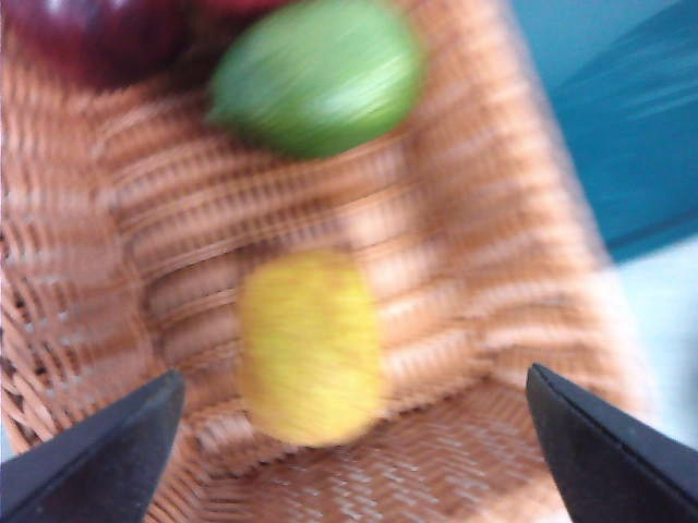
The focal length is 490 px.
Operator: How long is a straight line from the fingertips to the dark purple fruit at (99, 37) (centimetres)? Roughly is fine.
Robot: 15 cm.
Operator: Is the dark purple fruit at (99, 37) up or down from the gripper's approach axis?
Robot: Up.
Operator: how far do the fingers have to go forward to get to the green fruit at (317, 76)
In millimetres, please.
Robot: 86 mm.
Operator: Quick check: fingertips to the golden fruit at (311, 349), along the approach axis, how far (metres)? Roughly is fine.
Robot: 0.04 m.
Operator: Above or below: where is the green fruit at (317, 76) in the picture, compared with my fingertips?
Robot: Above.
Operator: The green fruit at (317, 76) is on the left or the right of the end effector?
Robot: Left.
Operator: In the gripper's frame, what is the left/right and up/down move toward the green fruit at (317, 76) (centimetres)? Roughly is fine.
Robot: Left: 2 cm and up: 7 cm.
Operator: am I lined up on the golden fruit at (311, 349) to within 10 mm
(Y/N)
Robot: N.
